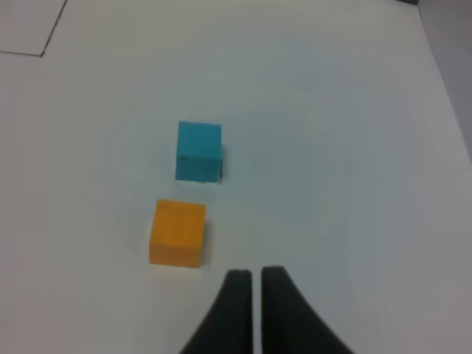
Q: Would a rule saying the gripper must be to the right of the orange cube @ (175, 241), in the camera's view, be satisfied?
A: yes
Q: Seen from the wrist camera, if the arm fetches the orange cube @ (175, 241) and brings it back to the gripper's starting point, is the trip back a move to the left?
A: no
